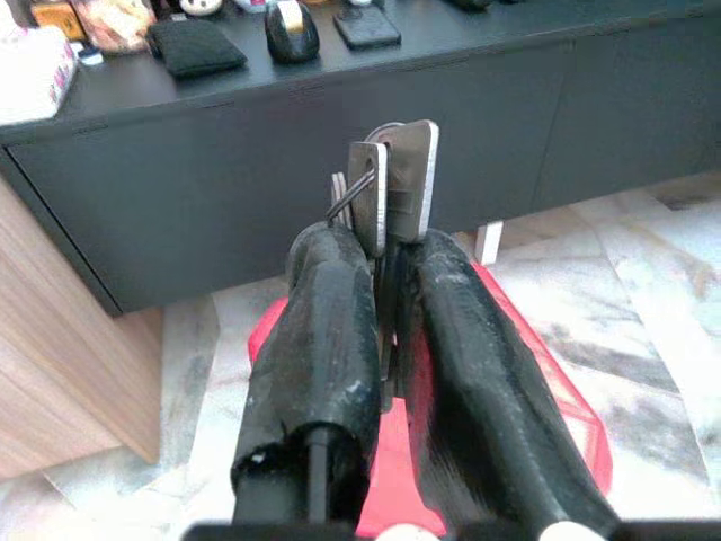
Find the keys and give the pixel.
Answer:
(393, 186)

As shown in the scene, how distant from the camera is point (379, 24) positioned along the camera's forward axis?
2.100ft

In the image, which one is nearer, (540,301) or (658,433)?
(658,433)

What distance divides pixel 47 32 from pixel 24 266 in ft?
1.037

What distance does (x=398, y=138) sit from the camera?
0.083 meters

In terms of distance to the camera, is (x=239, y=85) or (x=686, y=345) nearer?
(x=239, y=85)

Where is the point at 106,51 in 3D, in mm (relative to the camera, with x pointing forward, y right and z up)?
(682, -383, 329)

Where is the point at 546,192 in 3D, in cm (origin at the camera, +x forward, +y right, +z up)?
(85.3, 35.5, 14.4)

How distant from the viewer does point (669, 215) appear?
1155 millimetres

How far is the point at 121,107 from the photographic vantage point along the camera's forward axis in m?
0.552

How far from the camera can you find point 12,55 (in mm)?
510

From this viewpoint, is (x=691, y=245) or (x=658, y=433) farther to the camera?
(x=691, y=245)

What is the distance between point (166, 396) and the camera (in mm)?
909

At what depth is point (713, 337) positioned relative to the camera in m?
0.913

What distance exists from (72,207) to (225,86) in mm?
266

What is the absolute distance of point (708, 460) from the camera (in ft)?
2.493

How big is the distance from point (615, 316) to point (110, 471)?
1.042 m

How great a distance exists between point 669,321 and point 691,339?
50 mm
